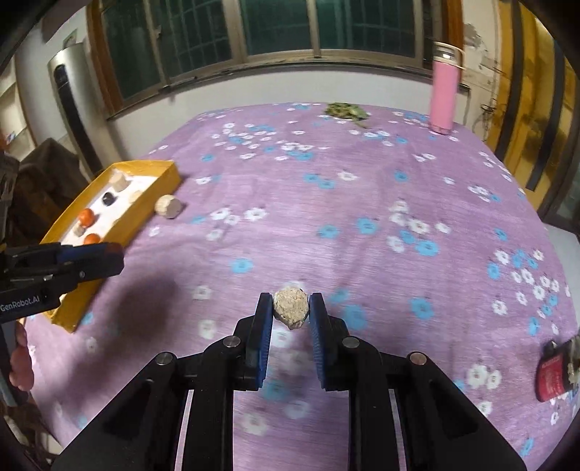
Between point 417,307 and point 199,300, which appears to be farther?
point 199,300

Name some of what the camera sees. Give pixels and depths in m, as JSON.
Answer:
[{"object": "pale beige chunk", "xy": [291, 307], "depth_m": 0.117}]

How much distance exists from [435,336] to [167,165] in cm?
42.8

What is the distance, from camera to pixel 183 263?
0.22 meters

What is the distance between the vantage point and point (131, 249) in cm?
24.7

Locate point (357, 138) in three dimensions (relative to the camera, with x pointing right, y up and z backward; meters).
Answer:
(0.132, 0.197, -0.379)

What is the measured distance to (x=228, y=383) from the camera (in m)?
0.06

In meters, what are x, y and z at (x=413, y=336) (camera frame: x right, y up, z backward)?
(0.100, -0.076, -0.146)

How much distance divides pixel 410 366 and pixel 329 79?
1.30 meters

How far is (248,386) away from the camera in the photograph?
65mm

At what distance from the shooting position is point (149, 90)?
1179 mm

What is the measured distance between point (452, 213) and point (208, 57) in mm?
1701

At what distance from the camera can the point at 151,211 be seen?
28.6 cm

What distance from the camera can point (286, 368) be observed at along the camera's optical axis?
14.5cm

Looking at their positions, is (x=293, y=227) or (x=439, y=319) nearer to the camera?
(x=439, y=319)

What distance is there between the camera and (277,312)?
116 millimetres

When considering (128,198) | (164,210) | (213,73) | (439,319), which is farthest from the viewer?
(213,73)

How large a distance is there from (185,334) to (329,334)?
14.3 centimetres
